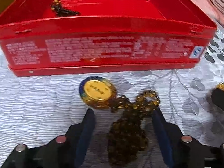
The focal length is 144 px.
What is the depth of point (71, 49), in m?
0.123
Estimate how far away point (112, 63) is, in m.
0.148
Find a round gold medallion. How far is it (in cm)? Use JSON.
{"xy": [98, 91], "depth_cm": 13.4}
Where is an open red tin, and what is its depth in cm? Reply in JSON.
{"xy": [100, 51], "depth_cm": 13.2}
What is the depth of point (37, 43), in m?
0.109
